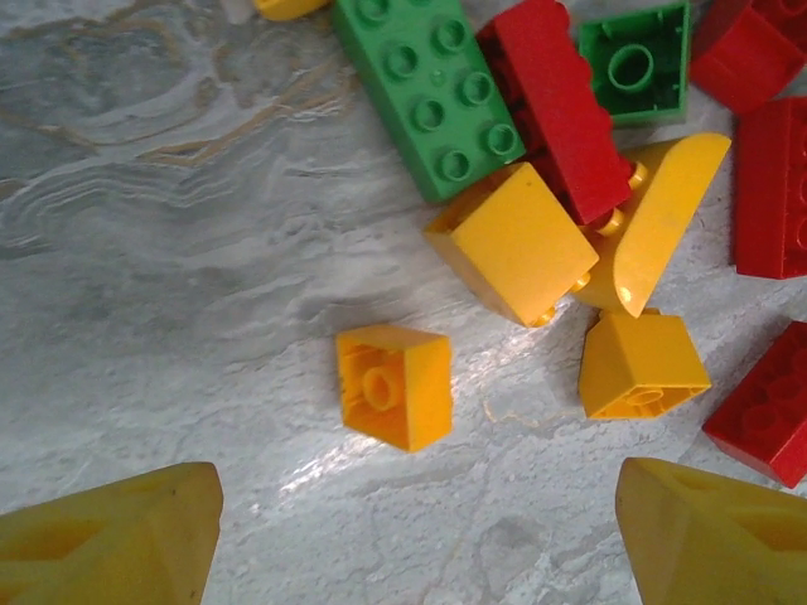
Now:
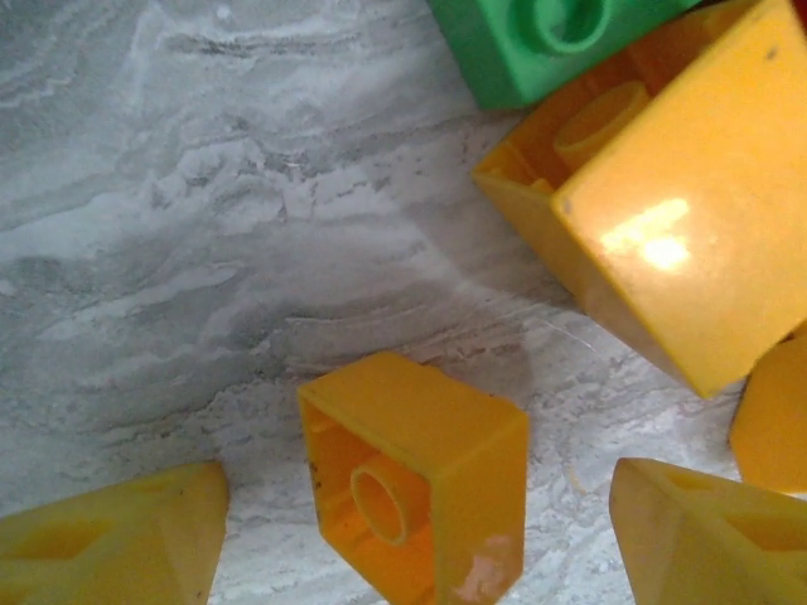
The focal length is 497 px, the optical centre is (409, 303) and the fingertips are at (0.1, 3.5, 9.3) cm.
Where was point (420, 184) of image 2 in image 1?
[396, 237]
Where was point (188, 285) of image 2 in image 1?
[281, 284]
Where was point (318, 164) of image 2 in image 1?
[348, 226]
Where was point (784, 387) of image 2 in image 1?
[602, 354]
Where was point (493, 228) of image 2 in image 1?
[433, 261]
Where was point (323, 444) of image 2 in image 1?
[348, 365]
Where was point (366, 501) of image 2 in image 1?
[371, 390]
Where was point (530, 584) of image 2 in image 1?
[465, 487]
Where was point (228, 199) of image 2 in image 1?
[305, 242]
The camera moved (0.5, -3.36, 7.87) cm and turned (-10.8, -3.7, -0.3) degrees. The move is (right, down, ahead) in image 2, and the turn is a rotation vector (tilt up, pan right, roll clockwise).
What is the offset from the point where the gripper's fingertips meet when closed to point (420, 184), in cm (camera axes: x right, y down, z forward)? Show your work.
Match in image 1: (396, 237)
Lens distortion: small
Corrected for the turn = (396, 237) rotated by (10.8, 3.7, 0.3) degrees = (429, 138)
Disparity in y = 138 − 184 = -46 px
Pixels from centre = 138 − 303 = -165 px
Depth = (focal length × move down − pixels from centre × move ahead) ÷ disparity = (497 × (-3.36) − (-165) × 7.87) ÷ (-46) = (-1669.92 − (-1298.55)) ÷ (-46) = -371.37 ÷ (-46) = 8.1 cm
Right of the camera = (x − centre x) × depth ÷ focal length = (420 − 409) × 8.1 ÷ 497 = 0.2 cm
Down from the camera = (y − centre y) × depth ÷ focal length = (184 − 303) × 8.1 ÷ 497 = -1.9 cm
Offset = (right, down, depth) − fingertips = (0.2, -1.9, 8.1) − (0.1, 3.5, 9.3) = (0.1, -5.4, -1.2) cm
Would the fingertips close on that exact spot? no
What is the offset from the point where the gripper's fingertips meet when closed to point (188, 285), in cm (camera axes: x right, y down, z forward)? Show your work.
Match in image 1: (281, 284)
Lens distortion: small
Corrected for the turn = (281, 284) rotated by (10.8, 3.7, 0.3) degrees = (312, 189)
Disparity in x = 312 − 188 = 124 px
Pixels from centre = 312 − 409 = -97 px
Depth = (focal length × move right − pixels from centre × move ahead) ÷ disparity = (497 × 0.5 − (-97) × 7.87) ÷ 124 = (248.5 − (-763.39)) ÷ 124 = 1011.89 ÷ 124 = 8.2 cm
Right of the camera = (x − centre x) × depth ÷ focal length = (188 − 409) × 8.2 ÷ 497 = -3.6 cm
Down from the camera = (y − centre y) × depth ÷ focal length = (285 − 303) × 8.2 ÷ 497 = -0.3 cm
Offset = (right, down, depth) − fingertips = (-3.6, -0.3, 8.2) − (0.1, 3.5, 9.3) = (-3.7, -3.8, -1.1) cm
Would the fingertips close on that exact spot? no
